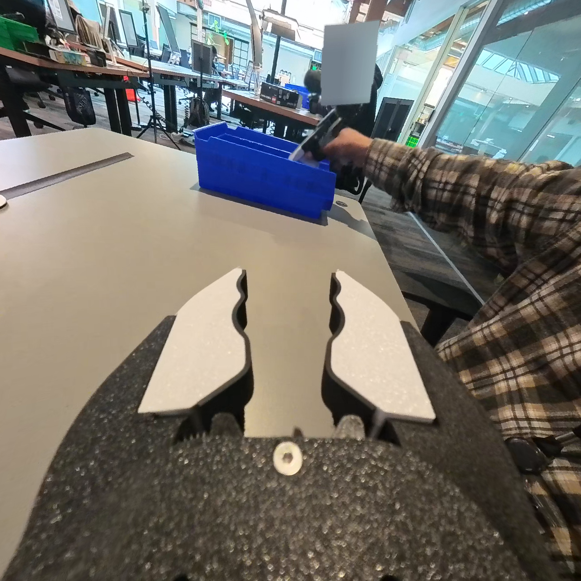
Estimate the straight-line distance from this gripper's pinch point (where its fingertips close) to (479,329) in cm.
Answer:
33.2

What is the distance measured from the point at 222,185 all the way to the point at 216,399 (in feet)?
1.723

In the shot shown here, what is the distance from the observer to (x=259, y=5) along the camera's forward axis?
15.985 ft

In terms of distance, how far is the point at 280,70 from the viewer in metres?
4.966

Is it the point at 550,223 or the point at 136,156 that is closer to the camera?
the point at 550,223

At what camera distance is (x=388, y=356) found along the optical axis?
0.077 meters

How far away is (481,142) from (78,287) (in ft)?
12.168

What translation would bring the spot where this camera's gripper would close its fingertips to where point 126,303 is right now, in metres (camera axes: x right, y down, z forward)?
(-0.166, 0.023, 0.104)

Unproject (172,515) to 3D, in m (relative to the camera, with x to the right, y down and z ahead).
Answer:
(-0.020, 0.038, 0.042)

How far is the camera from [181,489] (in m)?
0.045

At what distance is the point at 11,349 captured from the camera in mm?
189

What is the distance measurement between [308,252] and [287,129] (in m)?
1.671

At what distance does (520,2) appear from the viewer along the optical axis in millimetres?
2498

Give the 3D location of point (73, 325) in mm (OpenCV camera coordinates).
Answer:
(-192, 31, 216)

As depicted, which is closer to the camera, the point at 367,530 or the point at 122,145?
the point at 367,530

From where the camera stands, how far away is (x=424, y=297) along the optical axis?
1.587 feet

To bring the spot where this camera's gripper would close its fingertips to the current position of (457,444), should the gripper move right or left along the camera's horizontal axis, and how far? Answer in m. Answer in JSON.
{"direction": "right", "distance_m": 0.039}

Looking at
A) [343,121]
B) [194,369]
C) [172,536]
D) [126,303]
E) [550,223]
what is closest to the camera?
[172,536]

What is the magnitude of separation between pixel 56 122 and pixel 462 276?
15.271 feet

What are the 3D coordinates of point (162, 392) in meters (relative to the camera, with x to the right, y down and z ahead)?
(-0.034, 0.027, 0.065)

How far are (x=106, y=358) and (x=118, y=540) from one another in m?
0.205

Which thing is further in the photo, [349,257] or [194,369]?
[349,257]

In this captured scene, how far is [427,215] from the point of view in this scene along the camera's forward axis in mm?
475

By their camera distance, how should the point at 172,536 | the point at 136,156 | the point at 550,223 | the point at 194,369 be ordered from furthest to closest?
1. the point at 136,156
2. the point at 550,223
3. the point at 194,369
4. the point at 172,536

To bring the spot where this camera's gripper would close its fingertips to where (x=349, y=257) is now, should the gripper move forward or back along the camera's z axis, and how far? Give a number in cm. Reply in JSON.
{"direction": "forward", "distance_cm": 30.3}

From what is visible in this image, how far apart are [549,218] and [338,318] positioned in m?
0.406

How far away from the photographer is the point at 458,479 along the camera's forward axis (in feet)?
0.165
